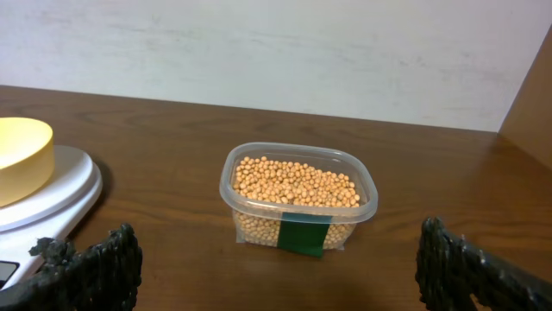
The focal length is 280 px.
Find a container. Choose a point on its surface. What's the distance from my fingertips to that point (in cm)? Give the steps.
Where the fingertips would meet: at (272, 256), depth ≈ 9.5 cm
Container: at (261, 217), depth ≈ 26.3 cm
Ahead = object depth - fingertip depth = 26.3 - 9.5 = 16.8 cm
Right of the fingertips ≈ -1.1 cm
Down from the fingertips ≈ 2.4 cm
Straight-line distance = sqrt(ahead^2 + right^2 + down^2) = sqrt(16.8^2 + (-1.1)^2 + 2.4^2) = 17.0 cm
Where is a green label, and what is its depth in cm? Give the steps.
Location: (302, 236)
Edges: (281, 228), (324, 236)
Apparent size = sqrt((324 - 281)^2 + (236 - 228)^2) = 44 px
Real size ≈ 4.5 cm
Depth = focal length * real size / apparent size = 280 * 4.5 / 44 = 28.6 cm
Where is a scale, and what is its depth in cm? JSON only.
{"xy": [45, 215], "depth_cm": 26.7}
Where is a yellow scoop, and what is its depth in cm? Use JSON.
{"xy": [26, 133], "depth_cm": 30.7}
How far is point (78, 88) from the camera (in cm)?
58.7
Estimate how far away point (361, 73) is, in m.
0.584
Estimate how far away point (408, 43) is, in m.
0.556
